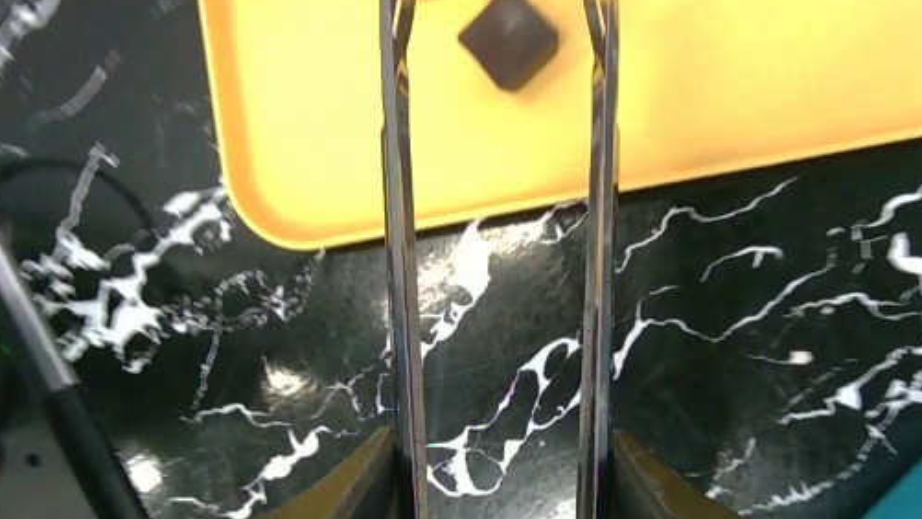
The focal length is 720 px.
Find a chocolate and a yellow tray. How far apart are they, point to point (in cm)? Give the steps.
Chocolate: pixel (512, 41), depth ≈ 24.4 cm
Yellow tray: pixel (823, 26), depth ≈ 24.1 cm
Difference across the image ≈ 10.5 cm
Depth difference = 24.4 - 24.1 = 0.3 cm
Straight-line distance = √(difference across the image² + depth difference²) = √(10.5² + 0.3²) = 10.5 cm
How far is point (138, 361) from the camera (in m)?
0.303
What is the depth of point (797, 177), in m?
0.247
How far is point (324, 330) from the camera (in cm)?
28.4
